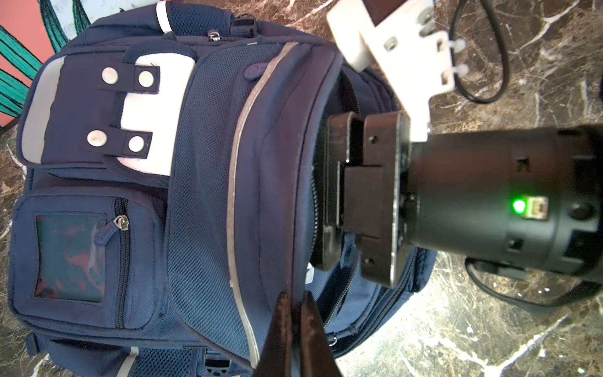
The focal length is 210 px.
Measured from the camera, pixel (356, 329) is 19.4 cm away.
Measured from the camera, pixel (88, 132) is 19.8 cm away.
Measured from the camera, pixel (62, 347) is 21.6 cm away.
